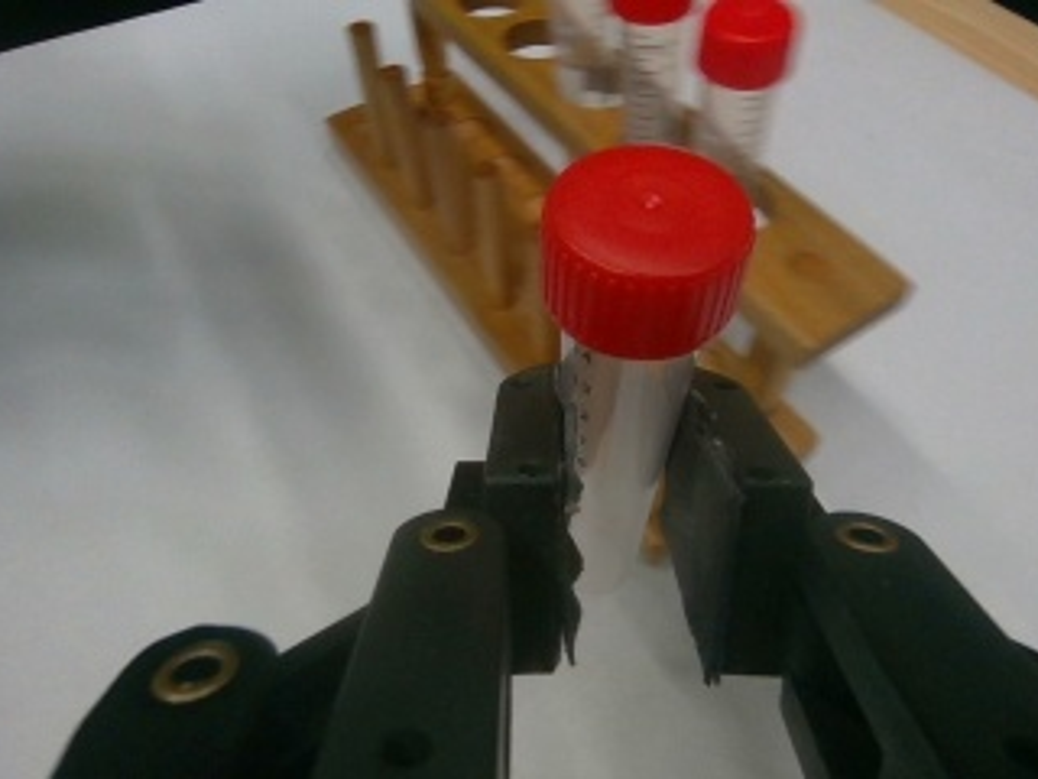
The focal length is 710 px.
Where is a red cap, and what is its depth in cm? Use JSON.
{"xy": [647, 206], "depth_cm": 5.5}
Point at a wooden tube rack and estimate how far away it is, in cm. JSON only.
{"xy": [812, 300], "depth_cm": 16.2}
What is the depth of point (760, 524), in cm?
7.4
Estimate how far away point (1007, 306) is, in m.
0.272
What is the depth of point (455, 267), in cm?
26.4
